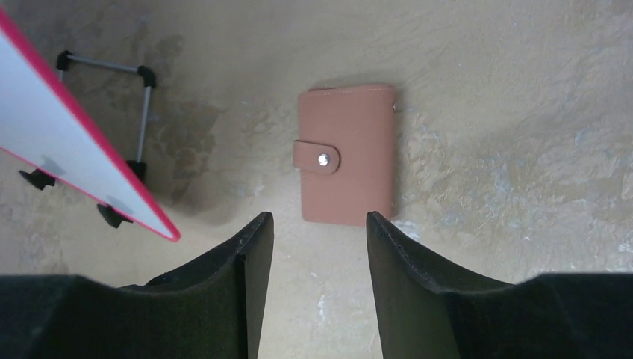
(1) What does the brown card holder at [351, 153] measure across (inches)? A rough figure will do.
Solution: 3 in
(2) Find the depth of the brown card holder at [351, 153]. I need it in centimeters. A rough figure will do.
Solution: 24 cm
